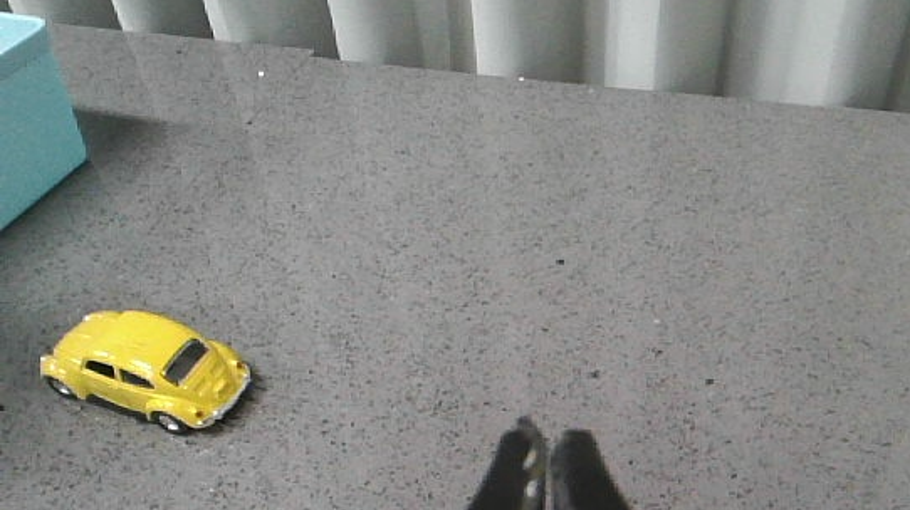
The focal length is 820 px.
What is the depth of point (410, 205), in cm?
55.1
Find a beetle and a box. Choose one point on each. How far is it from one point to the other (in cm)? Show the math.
Beetle: pixel (148, 368), depth ≈ 40.3 cm
Box: pixel (34, 114), depth ≈ 53.4 cm
Gap across the image ≈ 20.0 cm
Depth gap = 53.4 − 40.3 = 13.1 cm
Total distance = √(gap across the image² + depth gap²) = √(20.0² + 13.1²) = 23.9 cm
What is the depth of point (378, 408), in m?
0.424
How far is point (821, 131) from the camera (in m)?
0.605
